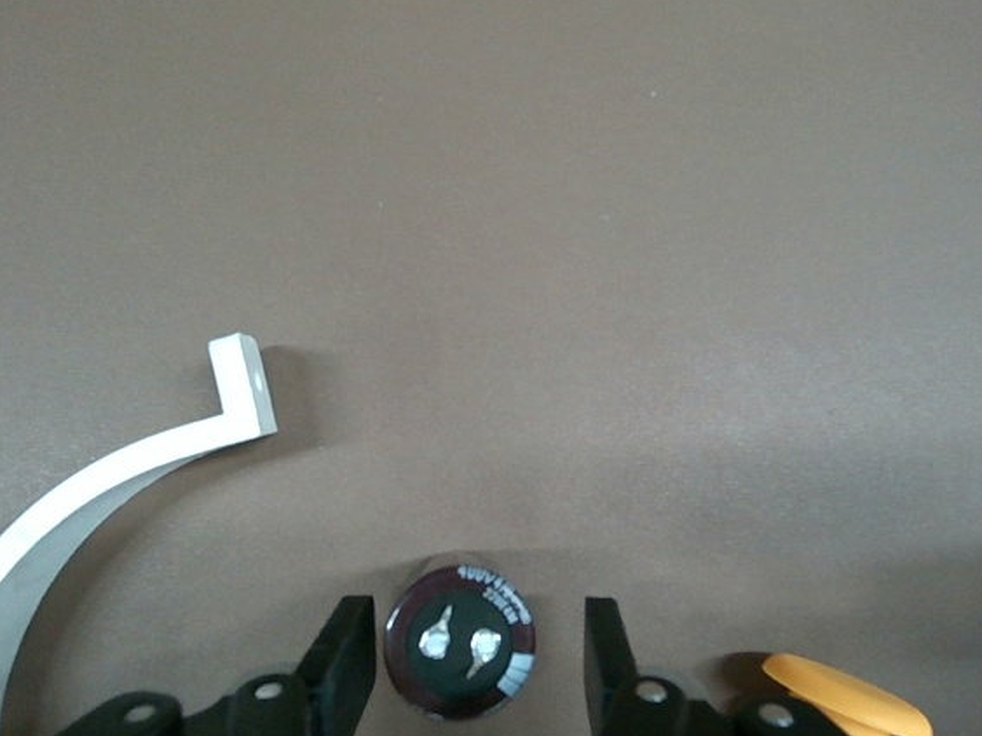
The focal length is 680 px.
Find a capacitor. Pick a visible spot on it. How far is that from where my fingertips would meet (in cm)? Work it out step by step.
Where the fingertips would meet: pixel (477, 657), depth ≈ 16.4 cm
Capacitor: pixel (463, 642), depth ≈ 13.3 cm
Forward = object depth - fingertip depth = 13.3 - 16.4 = -3.1 cm
Right of the fingertips ≈ -0.1 cm
Down from the fingertips ≈ -1.5 cm
Distance = √(forward² + right² + down²) = √((-3.1)² + (-0.1)² + (-1.5)²) = 3.4 cm
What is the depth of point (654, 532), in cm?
18.4
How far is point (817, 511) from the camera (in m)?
0.189
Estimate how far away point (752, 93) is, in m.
0.205
